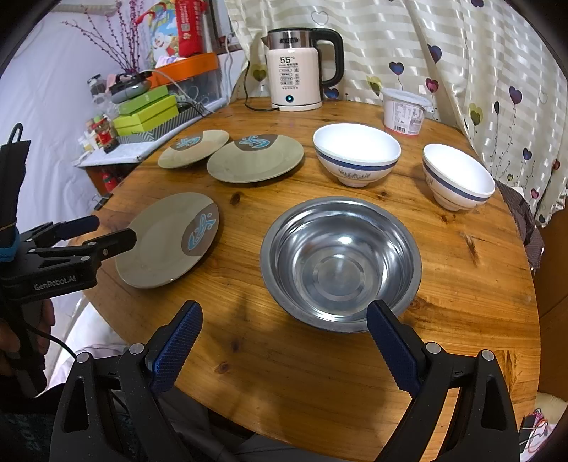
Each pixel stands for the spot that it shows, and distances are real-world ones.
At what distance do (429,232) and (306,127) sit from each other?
0.331m

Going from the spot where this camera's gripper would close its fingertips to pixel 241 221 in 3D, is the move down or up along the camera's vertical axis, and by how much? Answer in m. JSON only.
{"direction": "up", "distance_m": 0.059}

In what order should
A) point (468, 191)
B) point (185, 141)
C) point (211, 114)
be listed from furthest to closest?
point (211, 114), point (185, 141), point (468, 191)

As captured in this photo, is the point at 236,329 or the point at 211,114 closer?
the point at 236,329

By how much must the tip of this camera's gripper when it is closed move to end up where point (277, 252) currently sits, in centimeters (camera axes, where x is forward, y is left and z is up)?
(4.8, 0.6, 2.7)

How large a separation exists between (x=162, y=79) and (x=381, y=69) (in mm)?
743

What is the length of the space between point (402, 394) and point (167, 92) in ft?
2.766

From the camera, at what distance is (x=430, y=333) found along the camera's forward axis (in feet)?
0.478

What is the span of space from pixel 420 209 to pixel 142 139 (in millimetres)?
731

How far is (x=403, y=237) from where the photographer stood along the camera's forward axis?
0.168 metres

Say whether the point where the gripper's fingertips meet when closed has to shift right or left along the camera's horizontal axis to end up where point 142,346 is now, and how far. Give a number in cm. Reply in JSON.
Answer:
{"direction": "left", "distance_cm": 5.8}

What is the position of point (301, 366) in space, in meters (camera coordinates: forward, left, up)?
(0.147, -0.014, -0.095)

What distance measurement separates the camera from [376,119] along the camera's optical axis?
44.3 cm

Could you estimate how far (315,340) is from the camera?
15.9 cm

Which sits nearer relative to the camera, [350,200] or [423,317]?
[423,317]

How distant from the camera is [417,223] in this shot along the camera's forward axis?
22.4 centimetres

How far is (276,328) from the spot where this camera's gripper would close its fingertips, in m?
0.054

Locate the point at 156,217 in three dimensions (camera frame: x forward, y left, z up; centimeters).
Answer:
(26.6, 17.7, 3.4)

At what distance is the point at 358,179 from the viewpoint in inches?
9.29

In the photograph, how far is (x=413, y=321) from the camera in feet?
0.513

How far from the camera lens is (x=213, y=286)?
0.199 m

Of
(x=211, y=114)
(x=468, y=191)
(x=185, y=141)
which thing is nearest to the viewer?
(x=468, y=191)

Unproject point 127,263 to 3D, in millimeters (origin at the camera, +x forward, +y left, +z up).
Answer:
(215, 189, -27)

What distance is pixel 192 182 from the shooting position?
321mm

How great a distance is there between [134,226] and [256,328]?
22.2cm

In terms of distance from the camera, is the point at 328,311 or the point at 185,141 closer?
the point at 328,311

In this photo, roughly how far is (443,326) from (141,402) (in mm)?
216
